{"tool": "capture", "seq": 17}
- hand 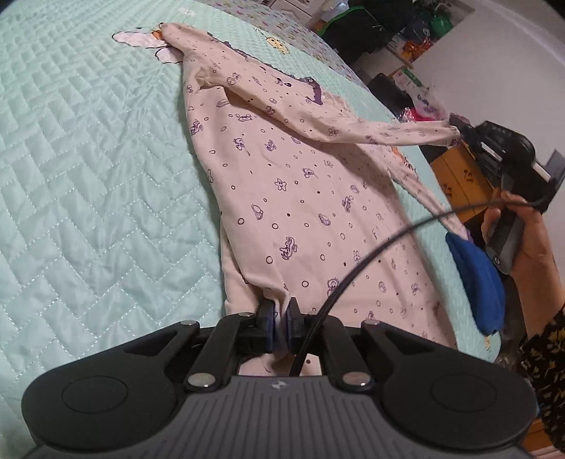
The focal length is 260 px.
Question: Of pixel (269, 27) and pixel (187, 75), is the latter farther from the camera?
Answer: no

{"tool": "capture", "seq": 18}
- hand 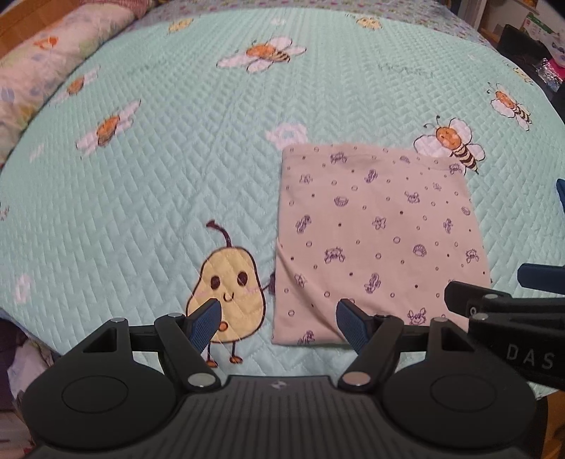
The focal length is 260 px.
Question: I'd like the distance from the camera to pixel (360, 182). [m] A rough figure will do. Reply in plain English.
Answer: It's 0.25 metres away.

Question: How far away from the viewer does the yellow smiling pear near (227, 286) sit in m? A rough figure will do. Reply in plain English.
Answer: 0.23 metres, roughly.

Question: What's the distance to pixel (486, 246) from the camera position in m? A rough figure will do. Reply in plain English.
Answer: Looks like 0.23 metres.

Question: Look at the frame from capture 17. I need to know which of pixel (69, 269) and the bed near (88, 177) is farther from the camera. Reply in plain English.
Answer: My answer is the bed near (88, 177).

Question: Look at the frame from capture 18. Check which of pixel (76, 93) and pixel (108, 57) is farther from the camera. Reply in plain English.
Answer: Farther: pixel (108, 57)

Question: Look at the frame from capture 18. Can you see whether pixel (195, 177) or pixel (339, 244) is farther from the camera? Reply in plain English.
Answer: Pixel (195, 177) lies farther out.

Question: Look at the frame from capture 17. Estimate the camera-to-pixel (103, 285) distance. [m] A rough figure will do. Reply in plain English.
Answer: Close to 0.10 metres.

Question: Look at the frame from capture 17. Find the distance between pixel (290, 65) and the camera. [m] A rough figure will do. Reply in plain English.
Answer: Maybe 0.46 metres.

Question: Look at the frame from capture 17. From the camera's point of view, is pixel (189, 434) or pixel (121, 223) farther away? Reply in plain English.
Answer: Pixel (121, 223) is deeper.

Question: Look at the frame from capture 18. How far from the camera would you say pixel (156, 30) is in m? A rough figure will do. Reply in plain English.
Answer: Approximately 0.59 metres.

